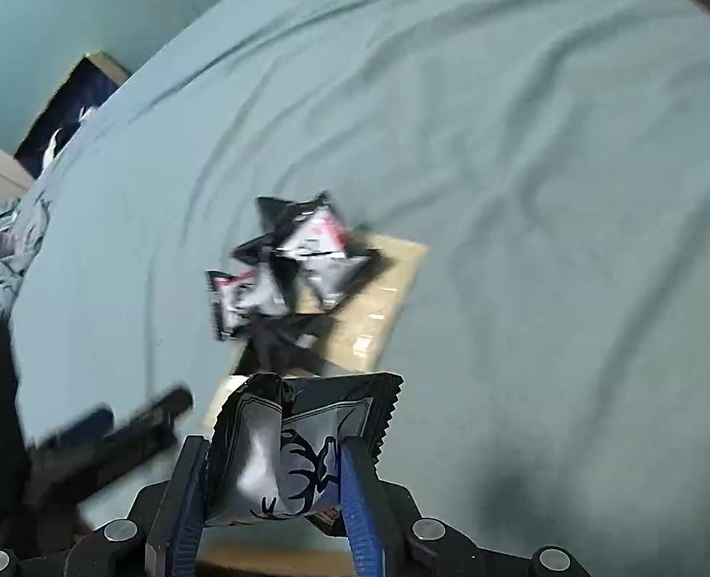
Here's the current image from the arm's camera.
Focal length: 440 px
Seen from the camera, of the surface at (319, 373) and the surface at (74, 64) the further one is the surface at (74, 64).
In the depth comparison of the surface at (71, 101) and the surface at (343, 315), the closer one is the surface at (343, 315).
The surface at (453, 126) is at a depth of 31 cm.
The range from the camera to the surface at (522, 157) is 27 cm.
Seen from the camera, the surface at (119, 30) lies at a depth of 133 cm.
